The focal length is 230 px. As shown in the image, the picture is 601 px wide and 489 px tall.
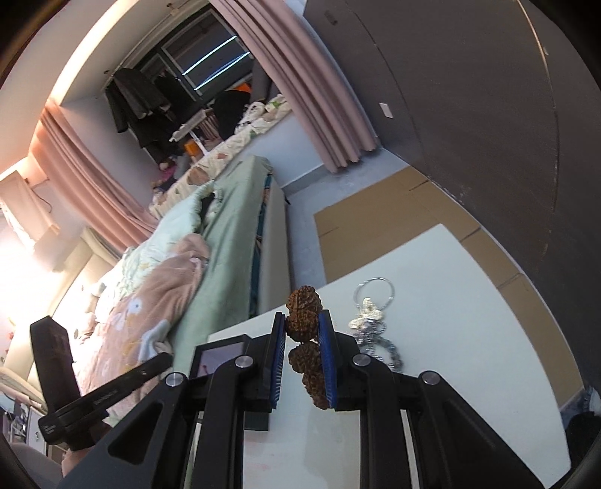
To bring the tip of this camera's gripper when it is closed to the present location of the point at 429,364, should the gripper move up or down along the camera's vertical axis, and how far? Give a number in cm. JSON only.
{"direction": "down", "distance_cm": 6.9}

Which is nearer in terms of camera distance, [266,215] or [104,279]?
[266,215]

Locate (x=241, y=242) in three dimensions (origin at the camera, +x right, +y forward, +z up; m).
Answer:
(-0.197, 0.748, 0.051)

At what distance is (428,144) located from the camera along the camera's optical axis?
0.835m

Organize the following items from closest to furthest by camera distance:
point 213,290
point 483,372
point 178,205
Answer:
point 483,372, point 213,290, point 178,205

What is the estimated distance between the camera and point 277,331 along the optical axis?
9.9 cm

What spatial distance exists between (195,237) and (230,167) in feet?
3.698

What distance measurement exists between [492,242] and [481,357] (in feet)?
2.363

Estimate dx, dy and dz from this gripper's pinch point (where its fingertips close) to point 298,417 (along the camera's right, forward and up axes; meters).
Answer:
(-0.003, 0.091, -0.147)

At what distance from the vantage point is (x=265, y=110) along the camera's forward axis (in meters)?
1.481

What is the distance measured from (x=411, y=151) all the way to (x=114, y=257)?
284.2 cm

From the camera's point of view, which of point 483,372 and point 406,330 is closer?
point 483,372

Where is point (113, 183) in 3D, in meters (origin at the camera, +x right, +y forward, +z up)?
(-1.697, 1.496, 0.670)

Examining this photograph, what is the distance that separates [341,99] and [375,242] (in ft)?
3.339

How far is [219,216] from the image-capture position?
0.924 metres

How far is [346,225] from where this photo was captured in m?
1.178

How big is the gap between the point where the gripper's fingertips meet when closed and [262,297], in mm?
592

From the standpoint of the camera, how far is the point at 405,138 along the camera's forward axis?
3.393 feet

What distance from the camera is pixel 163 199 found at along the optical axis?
1.756 m

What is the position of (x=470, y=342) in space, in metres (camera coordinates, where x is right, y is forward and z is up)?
(0.167, 0.171, -0.084)

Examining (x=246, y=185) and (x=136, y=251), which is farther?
(x=136, y=251)

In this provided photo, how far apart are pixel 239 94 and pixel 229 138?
0.542m

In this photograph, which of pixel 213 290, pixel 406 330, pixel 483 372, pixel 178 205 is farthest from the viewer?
pixel 178 205

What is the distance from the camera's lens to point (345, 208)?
1.283 metres

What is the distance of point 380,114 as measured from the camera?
1.149 metres

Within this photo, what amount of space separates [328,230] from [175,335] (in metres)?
0.938

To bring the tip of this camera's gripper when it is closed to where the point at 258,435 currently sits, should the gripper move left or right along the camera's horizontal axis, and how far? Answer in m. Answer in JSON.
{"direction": "left", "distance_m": 0.054}
